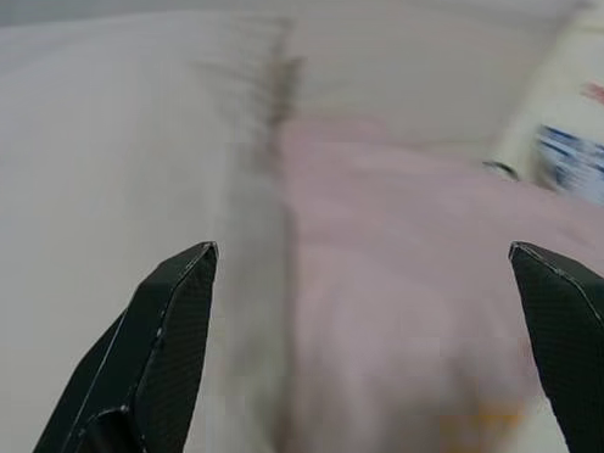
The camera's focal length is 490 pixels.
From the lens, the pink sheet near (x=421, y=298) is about 0.32 metres away.
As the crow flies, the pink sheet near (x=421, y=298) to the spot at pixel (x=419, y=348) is 0.03 metres.
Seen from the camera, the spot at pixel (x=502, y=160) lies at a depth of 0.51 metres.
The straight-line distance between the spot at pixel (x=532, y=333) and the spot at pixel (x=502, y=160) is 0.45 metres.
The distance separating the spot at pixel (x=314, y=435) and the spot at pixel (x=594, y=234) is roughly 0.25 metres.
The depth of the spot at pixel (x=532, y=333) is 0.10 metres.
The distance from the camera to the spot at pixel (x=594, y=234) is 0.36 metres.
